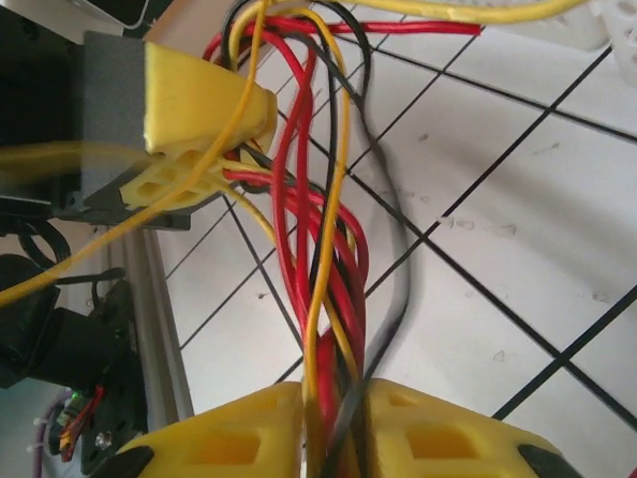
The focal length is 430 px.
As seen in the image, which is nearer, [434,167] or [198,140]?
[198,140]

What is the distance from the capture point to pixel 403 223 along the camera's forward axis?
0.862 feet

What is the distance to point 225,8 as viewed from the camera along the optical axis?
0.575m

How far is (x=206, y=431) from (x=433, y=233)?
198mm

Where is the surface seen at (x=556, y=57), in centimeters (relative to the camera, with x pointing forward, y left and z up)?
(25.1, -14.2, 10.9)

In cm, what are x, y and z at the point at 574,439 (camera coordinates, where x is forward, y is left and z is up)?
(15.5, -9.6, -7.6)

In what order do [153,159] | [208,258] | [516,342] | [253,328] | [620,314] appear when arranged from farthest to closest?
1. [208,258]
2. [253,328]
3. [516,342]
4. [620,314]
5. [153,159]

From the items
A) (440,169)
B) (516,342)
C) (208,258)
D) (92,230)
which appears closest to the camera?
(516,342)

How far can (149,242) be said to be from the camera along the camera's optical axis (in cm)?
49.4

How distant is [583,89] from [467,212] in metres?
0.091

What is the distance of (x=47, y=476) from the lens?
0.378m

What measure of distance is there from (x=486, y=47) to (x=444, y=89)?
39 millimetres

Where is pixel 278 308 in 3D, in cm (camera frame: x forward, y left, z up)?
(29.8, 2.8, -4.9)

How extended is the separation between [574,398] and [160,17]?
60.7cm

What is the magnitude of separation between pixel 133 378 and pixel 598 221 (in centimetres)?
35.5

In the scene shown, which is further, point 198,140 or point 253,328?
point 253,328

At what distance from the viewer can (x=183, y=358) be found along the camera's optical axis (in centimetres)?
33.9

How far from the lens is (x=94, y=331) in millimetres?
377

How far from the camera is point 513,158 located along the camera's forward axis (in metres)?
0.235

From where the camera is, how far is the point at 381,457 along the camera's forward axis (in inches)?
2.42

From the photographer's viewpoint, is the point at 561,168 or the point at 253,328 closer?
the point at 561,168

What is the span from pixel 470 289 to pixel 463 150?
0.310ft

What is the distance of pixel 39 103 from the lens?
0.146 metres
